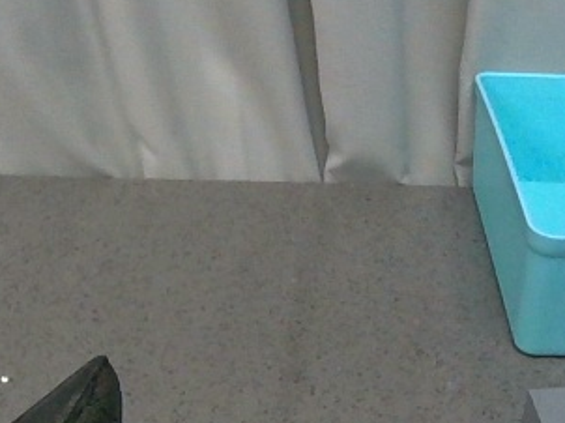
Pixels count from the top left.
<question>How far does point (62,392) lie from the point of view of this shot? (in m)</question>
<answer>Approximately 0.089 metres.</answer>
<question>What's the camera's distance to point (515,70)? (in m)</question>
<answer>Depth: 0.611 metres.</answer>
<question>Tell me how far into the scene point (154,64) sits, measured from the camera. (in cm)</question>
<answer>Approximately 63.3 centimetres.</answer>
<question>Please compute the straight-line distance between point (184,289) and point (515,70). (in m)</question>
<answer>It comes to 0.323 metres.</answer>
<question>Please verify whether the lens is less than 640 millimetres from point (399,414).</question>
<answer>yes</answer>
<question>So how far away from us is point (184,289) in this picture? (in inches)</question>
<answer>Roughly 21.6 inches from the viewpoint.</answer>
